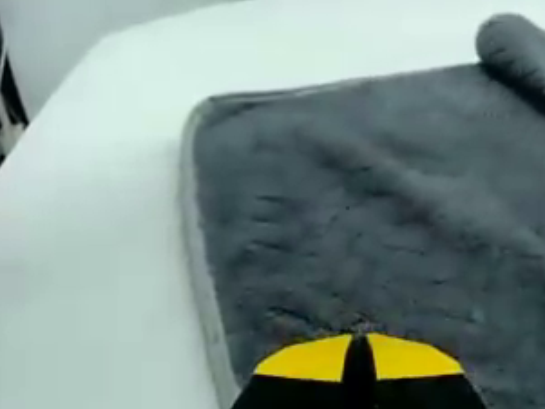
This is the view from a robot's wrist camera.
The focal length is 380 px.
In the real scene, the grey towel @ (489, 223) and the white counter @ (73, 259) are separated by 8.4 inches, point to point.
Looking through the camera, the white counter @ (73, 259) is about 7.5 inches away.
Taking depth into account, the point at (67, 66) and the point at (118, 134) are 97.5 inches apart.
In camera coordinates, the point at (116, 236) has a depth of 7.9 inches.
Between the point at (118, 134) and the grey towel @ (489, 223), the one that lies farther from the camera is the point at (118, 134).
